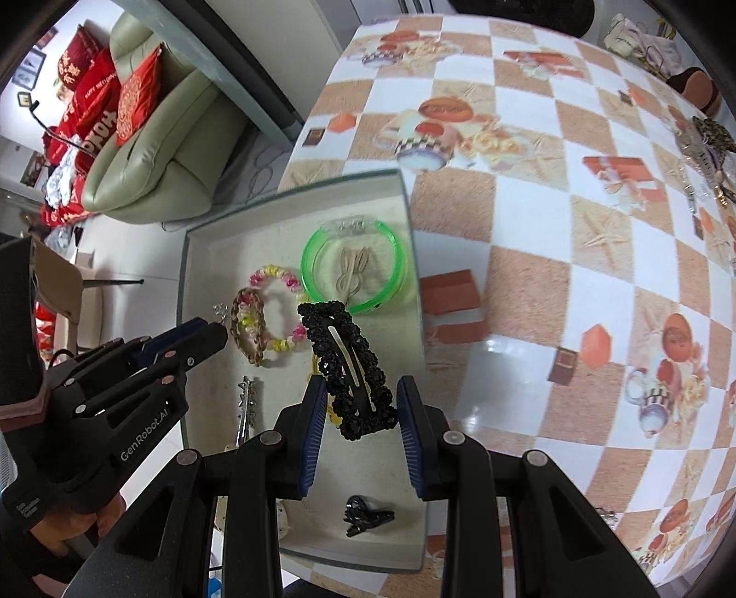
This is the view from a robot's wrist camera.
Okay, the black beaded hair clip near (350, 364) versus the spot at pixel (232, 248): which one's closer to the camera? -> the black beaded hair clip near (350, 364)
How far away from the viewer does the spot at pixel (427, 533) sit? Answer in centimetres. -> 14.5 centimetres
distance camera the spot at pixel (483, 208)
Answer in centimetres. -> 19.5 centimetres
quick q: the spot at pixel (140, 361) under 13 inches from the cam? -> yes
